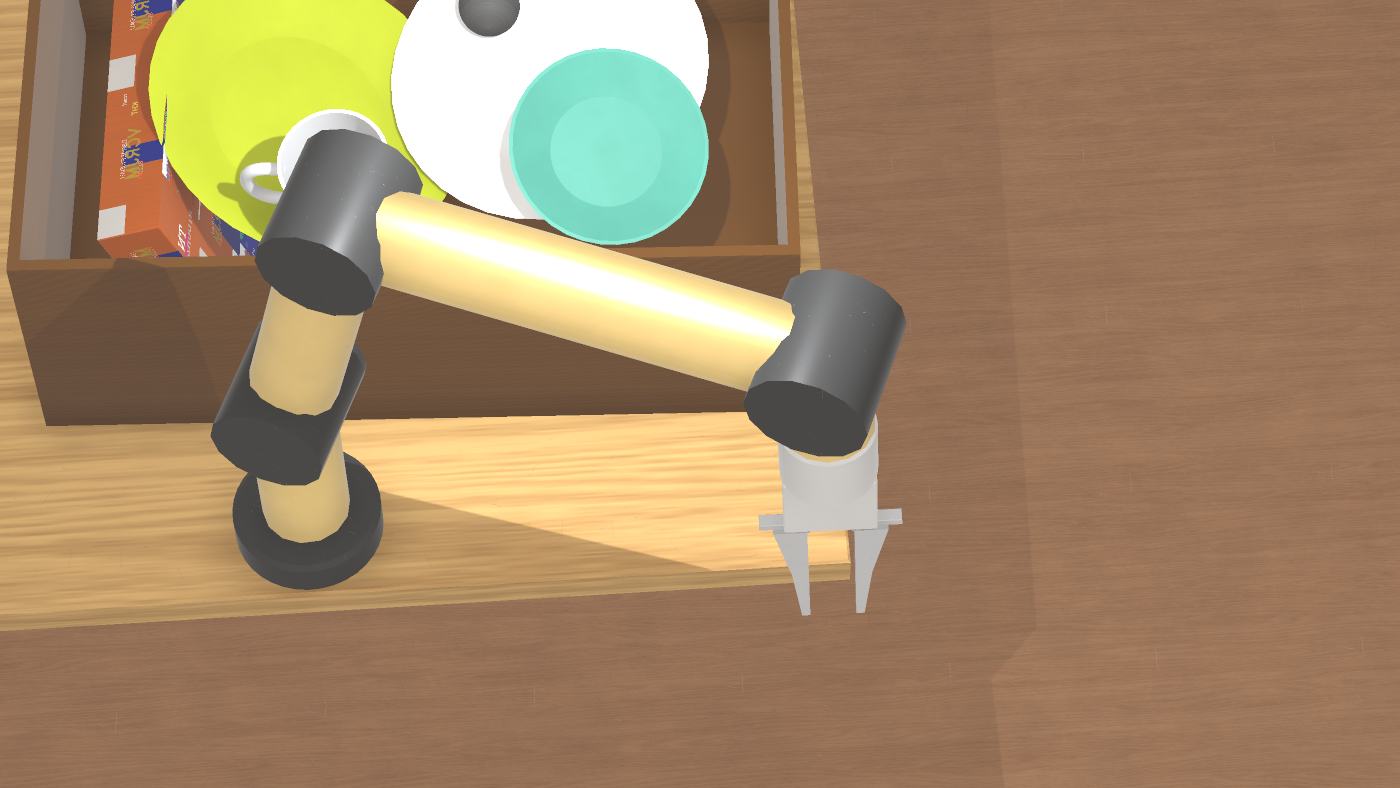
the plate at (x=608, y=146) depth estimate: 10.6 ft
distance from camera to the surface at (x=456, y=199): 11.2 ft
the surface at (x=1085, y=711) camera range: 13.8 ft
